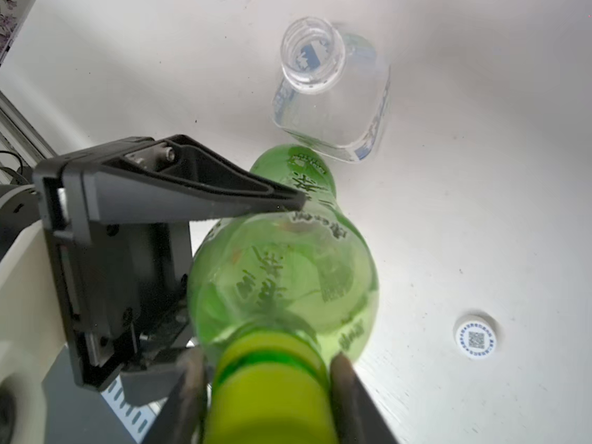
Gripper direction (vertical, image) to get away from the green bottle: down.
the yellow-green cap at (x=270, y=442) is the destination; in depth from the camera, the green bottle goes closer
In this shot, the vertical image direction of the yellow-green cap at (x=270, y=442) with respect to the green bottle is down.
